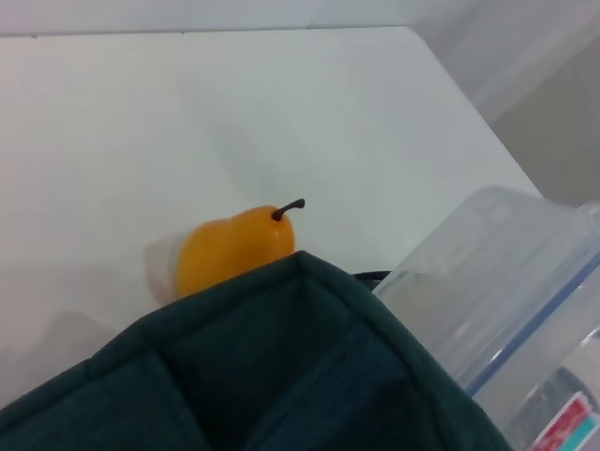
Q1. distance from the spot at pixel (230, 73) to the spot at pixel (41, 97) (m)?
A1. 0.179 m

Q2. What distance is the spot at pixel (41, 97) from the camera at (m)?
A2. 0.440 m

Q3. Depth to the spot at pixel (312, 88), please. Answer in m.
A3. 0.642 m

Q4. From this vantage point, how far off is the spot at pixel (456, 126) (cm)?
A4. 78.3 cm

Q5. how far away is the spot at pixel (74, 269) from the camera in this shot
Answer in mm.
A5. 389 mm

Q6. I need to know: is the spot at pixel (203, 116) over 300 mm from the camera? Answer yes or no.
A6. Yes

